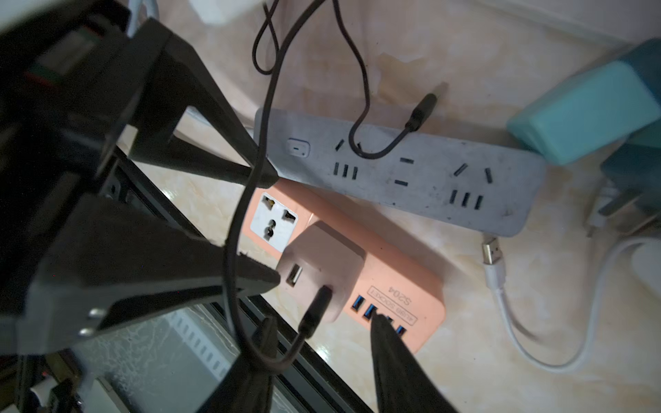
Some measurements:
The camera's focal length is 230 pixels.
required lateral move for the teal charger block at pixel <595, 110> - right
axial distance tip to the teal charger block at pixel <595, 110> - 0.040 m
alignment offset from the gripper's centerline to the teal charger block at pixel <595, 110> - 0.112 m to the right, then 0.076 m up
